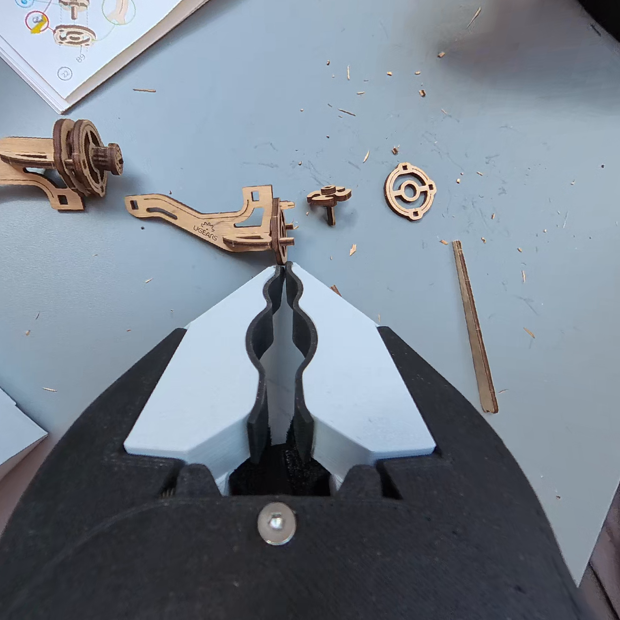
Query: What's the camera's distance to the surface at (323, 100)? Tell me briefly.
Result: Around 0.173 m.
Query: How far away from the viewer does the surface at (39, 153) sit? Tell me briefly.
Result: Approximately 0.118 m.
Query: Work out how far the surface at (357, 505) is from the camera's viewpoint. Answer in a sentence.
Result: I'd estimate 0.054 m.
